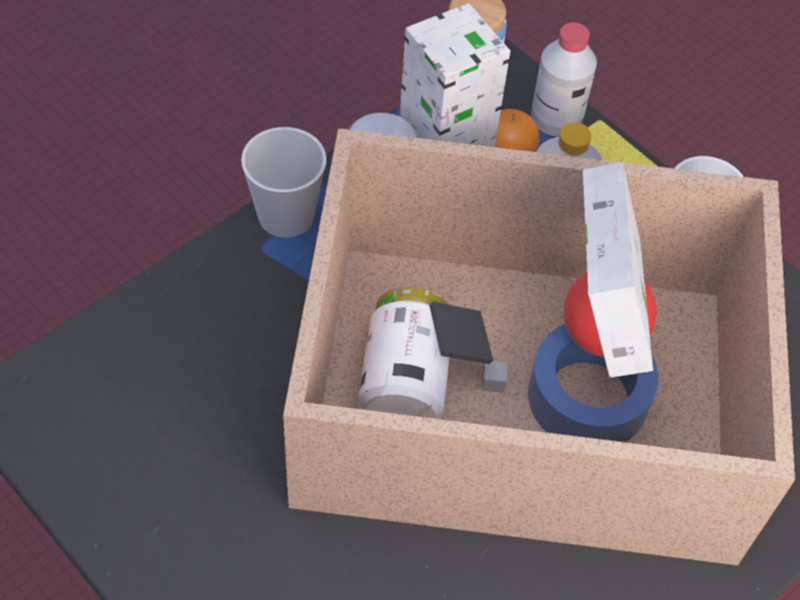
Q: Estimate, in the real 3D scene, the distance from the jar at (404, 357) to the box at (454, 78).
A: 26 cm
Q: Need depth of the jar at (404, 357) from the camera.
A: 116 cm
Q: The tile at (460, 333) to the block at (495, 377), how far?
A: 6 cm
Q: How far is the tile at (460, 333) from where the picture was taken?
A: 119 cm
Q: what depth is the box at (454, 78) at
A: 119 cm
